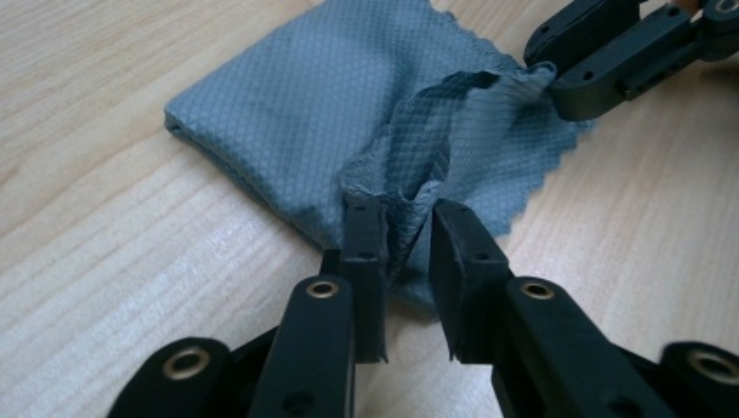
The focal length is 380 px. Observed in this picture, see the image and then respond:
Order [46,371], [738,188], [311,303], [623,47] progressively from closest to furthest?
[311,303] < [46,371] < [623,47] < [738,188]

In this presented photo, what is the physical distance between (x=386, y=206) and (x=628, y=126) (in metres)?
0.14

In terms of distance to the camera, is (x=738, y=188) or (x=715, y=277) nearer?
(x=715, y=277)

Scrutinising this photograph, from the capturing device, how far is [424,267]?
10.0 cm

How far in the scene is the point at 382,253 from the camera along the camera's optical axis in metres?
0.08

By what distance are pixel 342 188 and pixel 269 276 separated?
1.43 inches

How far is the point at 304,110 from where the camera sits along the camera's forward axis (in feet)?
0.42

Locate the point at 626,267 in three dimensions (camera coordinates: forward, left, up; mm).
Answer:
(133, -92, -21)

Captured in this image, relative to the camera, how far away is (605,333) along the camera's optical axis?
121 mm

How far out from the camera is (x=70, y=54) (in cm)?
13.9

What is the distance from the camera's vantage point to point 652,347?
12.1 cm

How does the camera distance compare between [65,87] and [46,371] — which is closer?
[46,371]

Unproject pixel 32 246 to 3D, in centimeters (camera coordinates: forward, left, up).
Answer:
(10.7, 9.6, -1.1)

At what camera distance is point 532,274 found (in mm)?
126

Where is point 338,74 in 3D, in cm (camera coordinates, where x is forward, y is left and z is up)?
(13.6, 1.0, 4.8)

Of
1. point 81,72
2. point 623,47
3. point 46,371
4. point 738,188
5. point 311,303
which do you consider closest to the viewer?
point 311,303

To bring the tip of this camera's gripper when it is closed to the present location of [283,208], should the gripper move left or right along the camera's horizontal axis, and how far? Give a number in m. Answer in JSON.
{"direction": "left", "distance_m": 0.036}

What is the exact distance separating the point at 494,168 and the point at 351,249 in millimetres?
77

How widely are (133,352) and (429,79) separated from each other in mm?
128

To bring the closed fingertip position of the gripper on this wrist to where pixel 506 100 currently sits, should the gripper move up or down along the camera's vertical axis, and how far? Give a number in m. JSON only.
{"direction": "up", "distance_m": 0.044}

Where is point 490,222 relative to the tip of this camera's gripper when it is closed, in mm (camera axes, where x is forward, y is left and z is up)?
(8, -28, 2)

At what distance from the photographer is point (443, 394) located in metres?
0.10

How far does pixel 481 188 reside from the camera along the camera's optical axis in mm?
125

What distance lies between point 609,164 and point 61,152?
0.20 m

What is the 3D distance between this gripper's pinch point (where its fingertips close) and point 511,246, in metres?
0.04

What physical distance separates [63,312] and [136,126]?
0.210 ft
